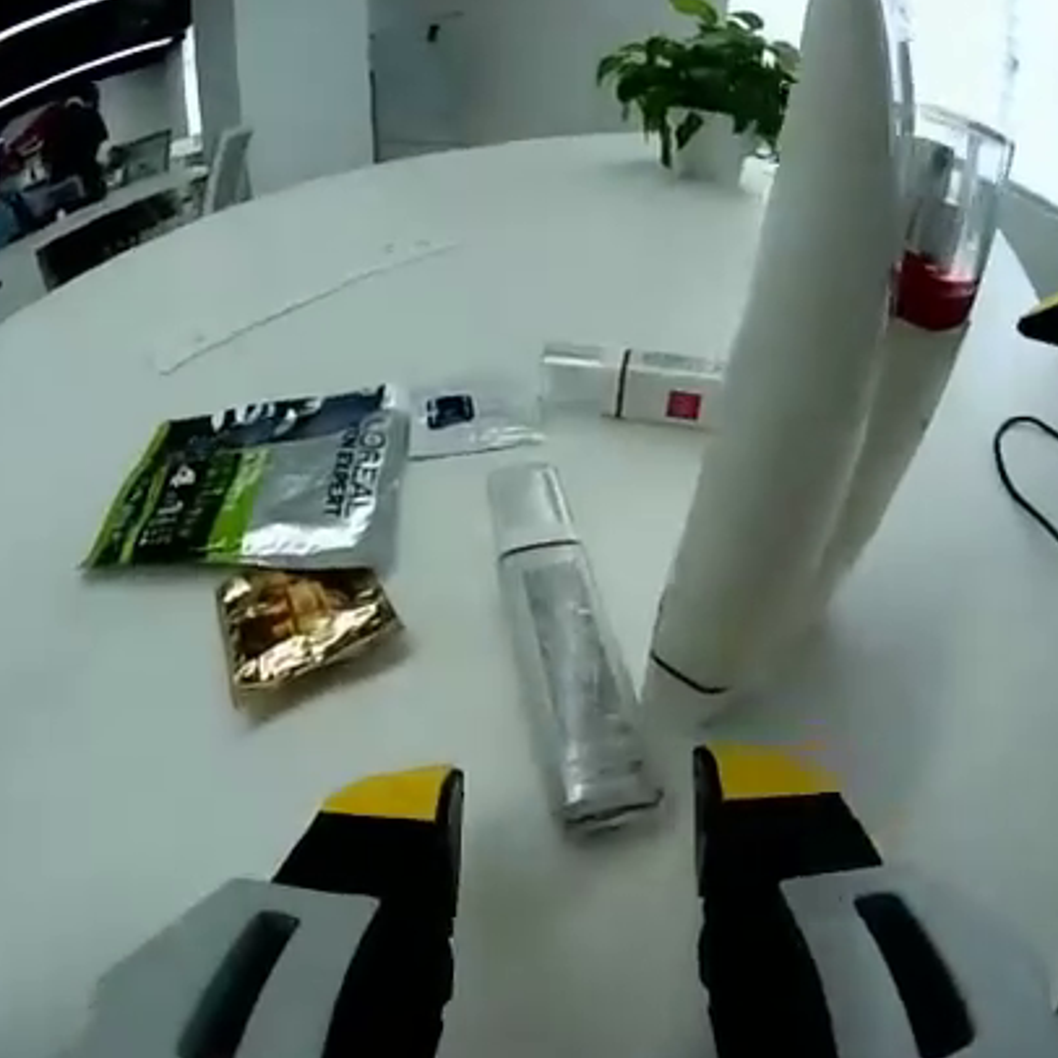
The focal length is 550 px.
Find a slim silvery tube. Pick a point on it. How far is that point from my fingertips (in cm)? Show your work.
Where the fingertips would meet: pixel (549, 710), depth ~ 12.4 cm
Slim silvery tube: pixel (564, 647), depth ~ 14.5 cm
Ahead = object depth - fingertip depth = 14.5 - 12.4 = 2.1 cm
Right of the fingertips ~ 0.3 cm
Down from the fingertips ~ -1.0 cm
Total distance = sqrt(ahead**2 + right**2 + down**2) = sqrt(2.1**2 + 0.3**2 + (-1.0)**2) = 2.3 cm
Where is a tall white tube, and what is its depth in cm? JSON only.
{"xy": [790, 319], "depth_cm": 6.4}
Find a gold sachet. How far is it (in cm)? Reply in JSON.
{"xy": [308, 626], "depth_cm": 17.0}
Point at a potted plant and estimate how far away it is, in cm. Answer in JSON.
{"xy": [702, 71], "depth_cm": 64.6}
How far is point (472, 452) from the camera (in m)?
0.246
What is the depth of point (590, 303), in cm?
36.9
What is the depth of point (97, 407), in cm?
28.4
